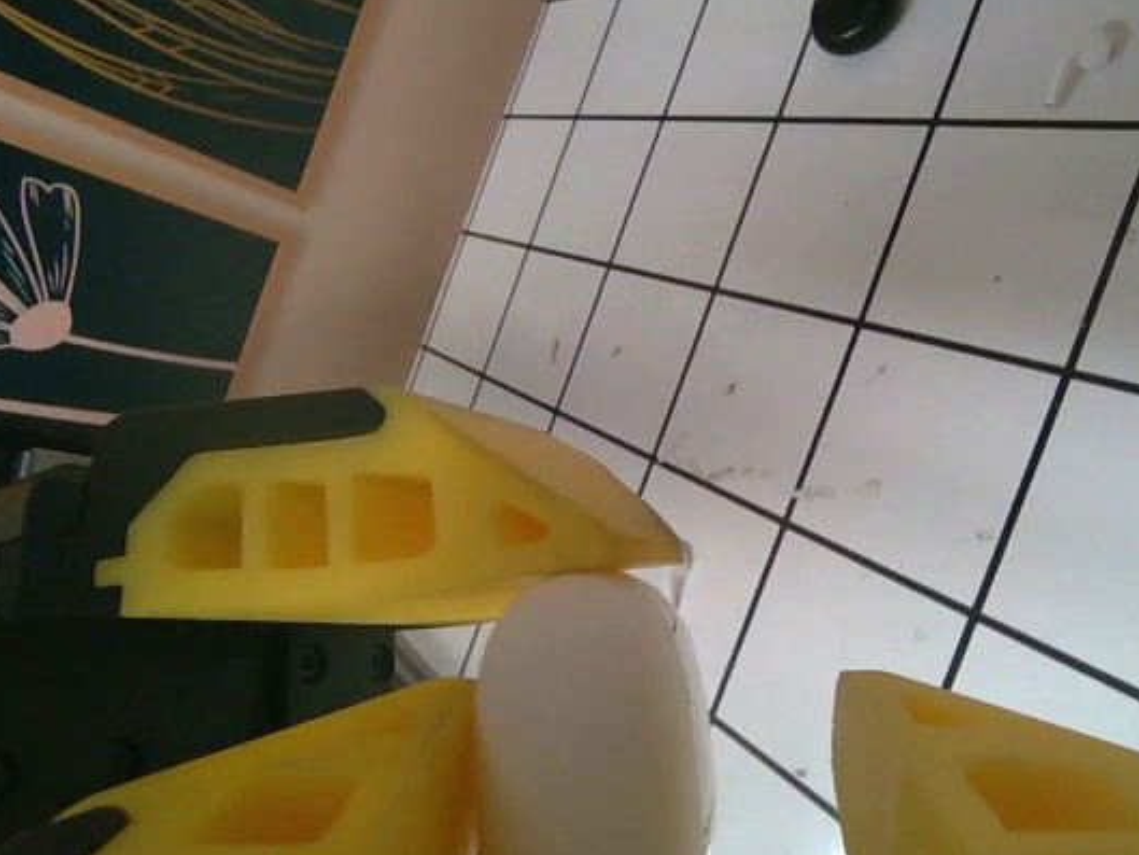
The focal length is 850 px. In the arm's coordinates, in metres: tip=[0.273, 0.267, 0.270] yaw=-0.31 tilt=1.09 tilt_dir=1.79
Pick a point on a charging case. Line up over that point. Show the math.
Charging case: pixel (588, 744)
Spot straight below the gripper: (659, 719)
Error right in the image ≈ 0.007 m (measured parallel to the ground, though from here the point appears left of the landing spot)
Error up in the image ≈ -0.003 m
Image right, in the arm's axes = (cos(yaw), sin(yaw)) = (cos(-0.31), sin(-0.31)) = (0.952, -0.305)
Image up, in the arm's axes = (-sin(yaw), cos(yaw)) = (0.305, 0.952)
Move = error right × image right + error up × image up = 0.007 × (0.952, -0.305) + (-0.003) × (0.305, 0.952) = (0.006, -0.005) m
Goal = tip + move = (0.273, 0.267) + (0.006, -0.005) = (0.279, 0.262) m
Distance to move = √(0.006² + (-0.005)²) = 0.008 m
Lined up already (within 0.02 m)? 0.008 < 0.02, so yes
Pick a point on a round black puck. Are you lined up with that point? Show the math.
Round black puck: pixel (858, 1)
Spot straight below the gripper: (659, 719)
Error right in the image ≈ -0.070 m (measured parallel to the ground, though from here the point appears right of the landing spot)
Error up in the image ≈ 0.352 m
Image right, in the arm's axes = (cos(yaw), sin(yaw)) = (cos(-0.31), sin(-0.31)) = (0.952, -0.305)
Image up, in the arm's axes = (-sin(yaw), cos(yaw)) = (0.305, 0.952)
Move = error right × image right + error up × image up = -0.070 × (0.952, -0.305) + 0.352 × (0.305, 0.952) = (0.041, 0.356) m
Goal = tip + move = (0.273, 0.267) + (0.041, 0.356) = (0.314, 0.623) m
Distance to move = √(0.041² + 0.356²) = 0.358 m
Lined up (within 0.02 m)? 0.358 ≥ 0.02, so no
